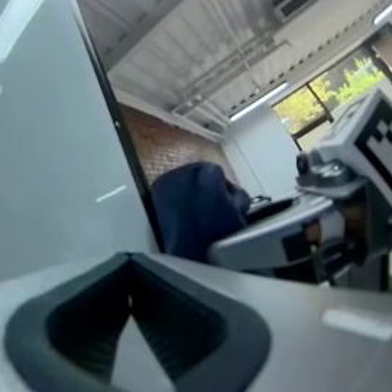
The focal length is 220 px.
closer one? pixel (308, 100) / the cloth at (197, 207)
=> The cloth at (197, 207) is the nearer one.
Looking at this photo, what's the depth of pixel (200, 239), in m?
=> 0.18 metres, roughly.
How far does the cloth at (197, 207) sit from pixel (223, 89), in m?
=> Approximately 3.41 metres.
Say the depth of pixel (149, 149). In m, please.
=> It's 2.18 metres away.
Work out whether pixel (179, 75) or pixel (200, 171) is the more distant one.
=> pixel (179, 75)
